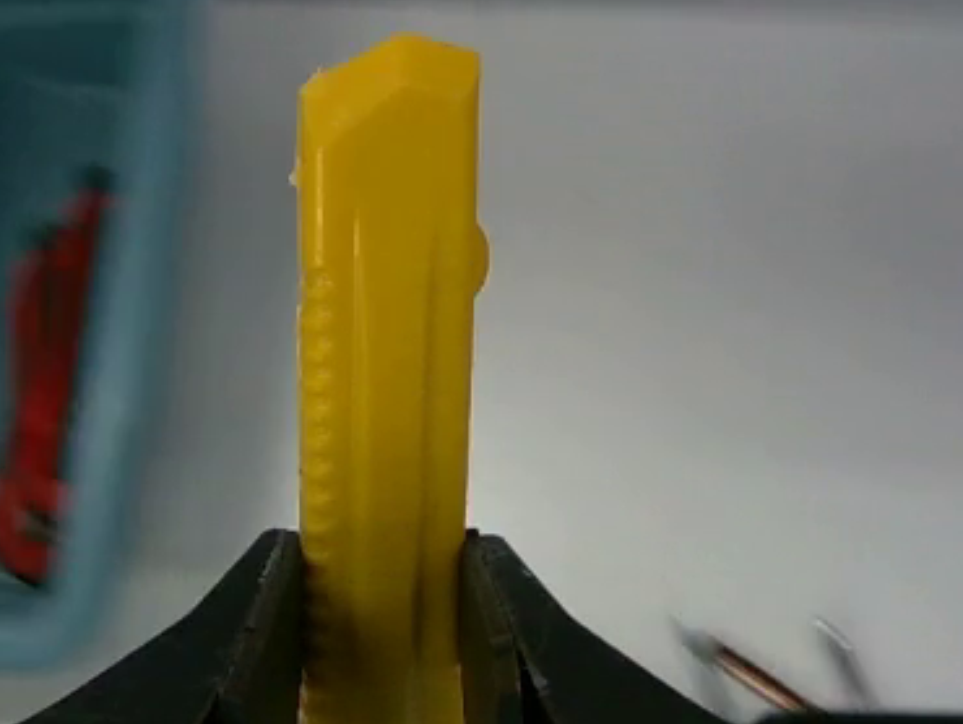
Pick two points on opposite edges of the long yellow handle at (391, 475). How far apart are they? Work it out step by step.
True size ~ 2.1 cm
Opposite edges: (303, 476), (466, 475)
Size in the image = sqrt((466 - 303)**2 + (476 - 475)**2) = 163 px
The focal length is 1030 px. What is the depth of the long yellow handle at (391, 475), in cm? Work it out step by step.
Depth = focal length * true size / size in the image = 1030 * 2.1 / 163 = 13.3 cm
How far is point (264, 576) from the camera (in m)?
0.122
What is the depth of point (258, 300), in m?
0.456
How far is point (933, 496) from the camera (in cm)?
37.5
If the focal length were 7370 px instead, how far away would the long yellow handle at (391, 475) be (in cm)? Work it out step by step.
Depth = focal length * true size / size in the image = 7370 * 2.1 / 163 = 95.0 cm
